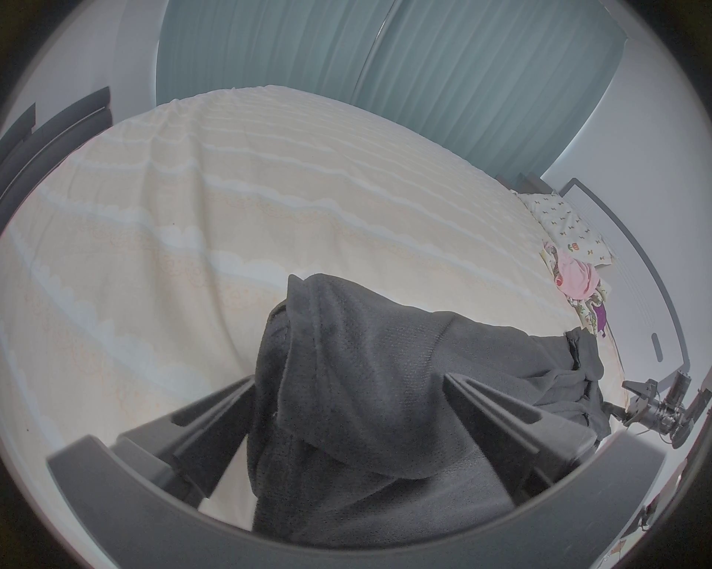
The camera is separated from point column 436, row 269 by 172 millimetres.
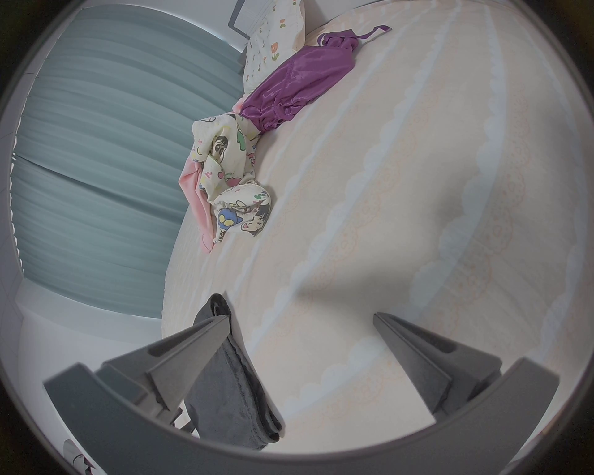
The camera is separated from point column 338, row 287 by 106 millimetres.
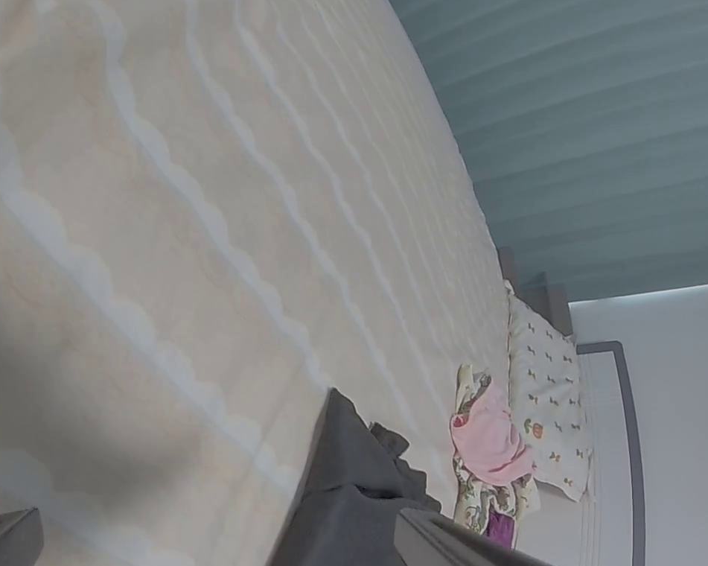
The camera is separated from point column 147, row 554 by 121 millimetres.
